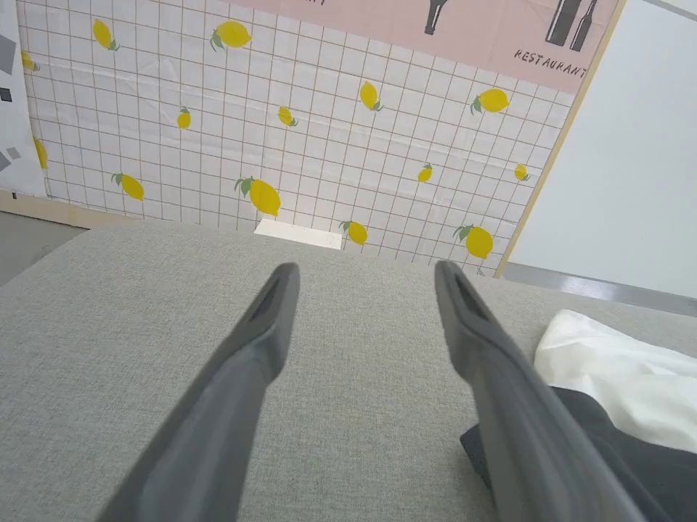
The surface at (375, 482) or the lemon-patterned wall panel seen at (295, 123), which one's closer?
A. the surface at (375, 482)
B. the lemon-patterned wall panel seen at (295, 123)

A

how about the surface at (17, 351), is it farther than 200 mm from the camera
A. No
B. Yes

B

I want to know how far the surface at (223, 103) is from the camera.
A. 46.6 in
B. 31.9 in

B

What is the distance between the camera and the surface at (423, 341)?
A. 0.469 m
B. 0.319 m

B

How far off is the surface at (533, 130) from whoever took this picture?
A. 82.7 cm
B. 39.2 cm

A

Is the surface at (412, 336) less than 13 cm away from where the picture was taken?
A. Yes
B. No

B

